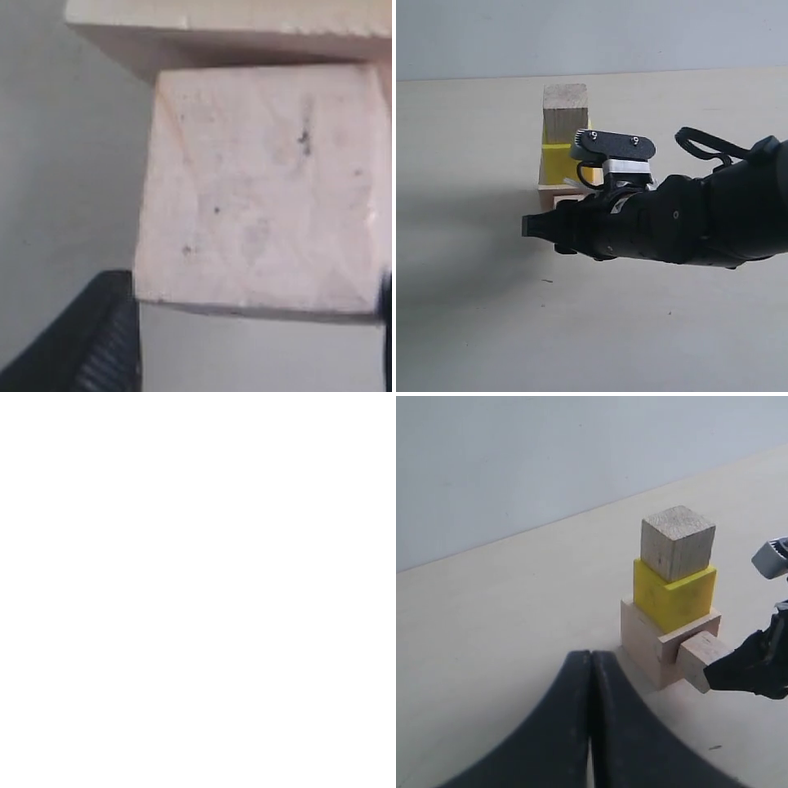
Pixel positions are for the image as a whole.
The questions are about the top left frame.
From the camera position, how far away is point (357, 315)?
0.105 meters

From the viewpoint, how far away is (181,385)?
0.192m

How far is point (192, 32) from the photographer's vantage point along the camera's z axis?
11.7 cm

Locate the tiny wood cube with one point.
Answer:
[269,192]

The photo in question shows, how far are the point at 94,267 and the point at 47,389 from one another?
4.98 inches

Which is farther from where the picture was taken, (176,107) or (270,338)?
(270,338)

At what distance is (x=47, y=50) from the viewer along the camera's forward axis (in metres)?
0.238

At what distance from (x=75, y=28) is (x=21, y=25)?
12.5 cm

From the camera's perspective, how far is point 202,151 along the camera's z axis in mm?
118

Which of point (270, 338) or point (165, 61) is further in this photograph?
point (270, 338)

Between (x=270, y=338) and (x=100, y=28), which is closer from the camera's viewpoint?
(x=100, y=28)

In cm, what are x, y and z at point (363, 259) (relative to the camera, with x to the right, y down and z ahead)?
(2.4, 0.9, 10.5)

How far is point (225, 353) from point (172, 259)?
80 mm

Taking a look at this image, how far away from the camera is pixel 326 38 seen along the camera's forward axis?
10.7 cm

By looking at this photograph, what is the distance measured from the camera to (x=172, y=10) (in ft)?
0.386

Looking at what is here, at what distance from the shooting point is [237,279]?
0.111m

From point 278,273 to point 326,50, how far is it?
35mm

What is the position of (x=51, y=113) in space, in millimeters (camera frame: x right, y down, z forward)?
(-45, -26, 231)
